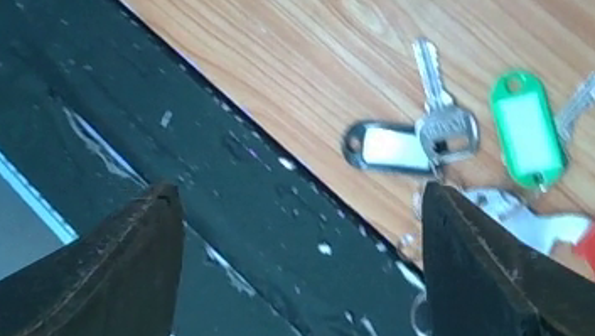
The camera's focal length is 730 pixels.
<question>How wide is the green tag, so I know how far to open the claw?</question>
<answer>0.9 inches</answer>
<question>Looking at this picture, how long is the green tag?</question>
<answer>2.0 inches</answer>
